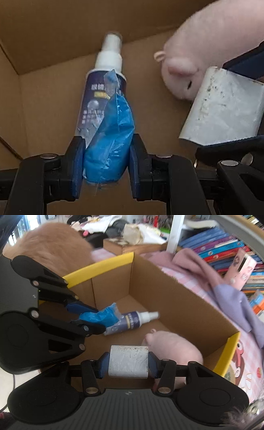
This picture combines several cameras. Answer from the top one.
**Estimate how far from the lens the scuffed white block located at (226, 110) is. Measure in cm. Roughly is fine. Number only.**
17

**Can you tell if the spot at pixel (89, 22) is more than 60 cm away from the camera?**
No

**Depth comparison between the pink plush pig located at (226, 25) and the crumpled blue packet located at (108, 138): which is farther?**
pink plush pig

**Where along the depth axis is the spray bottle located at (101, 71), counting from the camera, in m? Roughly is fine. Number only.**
0.23

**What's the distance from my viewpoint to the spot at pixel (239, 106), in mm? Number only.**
170

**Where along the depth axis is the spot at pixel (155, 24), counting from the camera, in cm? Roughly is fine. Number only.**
27

